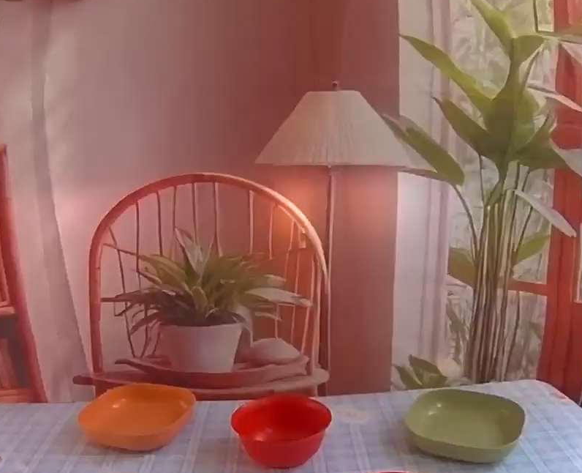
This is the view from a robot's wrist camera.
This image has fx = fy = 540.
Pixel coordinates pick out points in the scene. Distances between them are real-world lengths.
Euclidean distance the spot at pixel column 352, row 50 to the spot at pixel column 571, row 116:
401 millimeters.
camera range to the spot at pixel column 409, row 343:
958 millimeters.
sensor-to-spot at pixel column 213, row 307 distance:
934 millimeters.
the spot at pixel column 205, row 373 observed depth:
952 millimeters.
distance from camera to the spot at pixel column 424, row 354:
963 millimeters.
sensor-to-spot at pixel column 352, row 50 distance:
860 millimeters.
